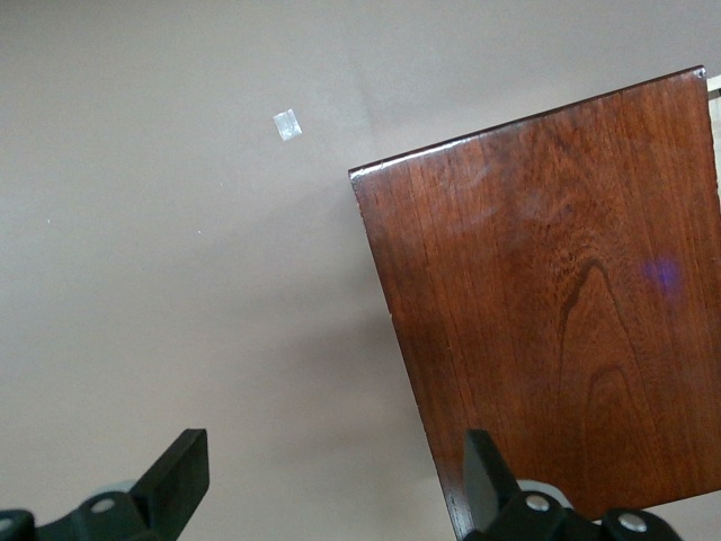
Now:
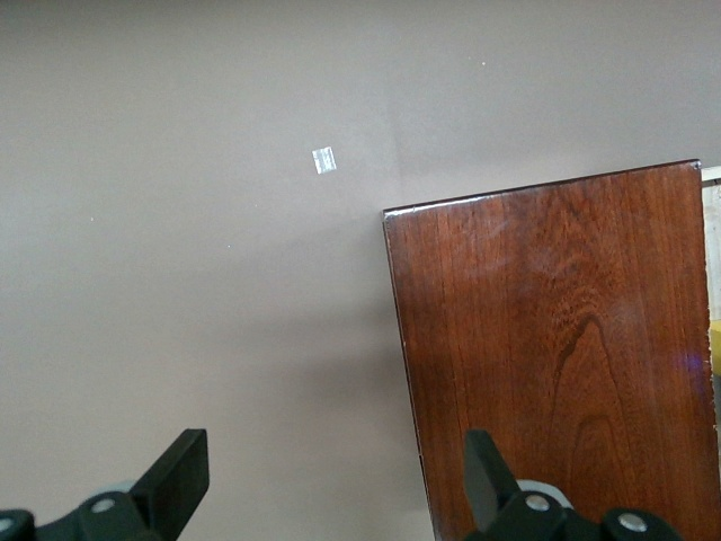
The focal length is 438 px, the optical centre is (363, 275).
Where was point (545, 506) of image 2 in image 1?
on the gripper
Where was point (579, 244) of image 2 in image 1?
[572, 181]
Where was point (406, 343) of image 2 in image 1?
[392, 314]
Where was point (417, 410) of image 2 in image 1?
[413, 385]
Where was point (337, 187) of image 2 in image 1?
[305, 153]
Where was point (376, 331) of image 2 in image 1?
[368, 302]
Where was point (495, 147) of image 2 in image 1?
[471, 86]
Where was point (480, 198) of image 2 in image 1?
[455, 144]
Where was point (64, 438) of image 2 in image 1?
[64, 450]
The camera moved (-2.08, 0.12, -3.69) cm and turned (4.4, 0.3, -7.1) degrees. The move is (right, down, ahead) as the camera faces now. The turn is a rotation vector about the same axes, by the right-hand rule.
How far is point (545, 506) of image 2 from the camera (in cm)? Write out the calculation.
In image 1: it moves with the camera, so can't triangulate
Depth ≈ 10.1 cm
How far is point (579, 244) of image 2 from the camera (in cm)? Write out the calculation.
In image 1: (572, 181)
Lens distortion: small
Without the rotation = (572, 181) rotated by (-4.4, -0.3, 7.1) degrees = (575, 242)
Disparity in x = 575 - 579 = -4 px, too small to triangulate
Depth ≈ 35.3 cm
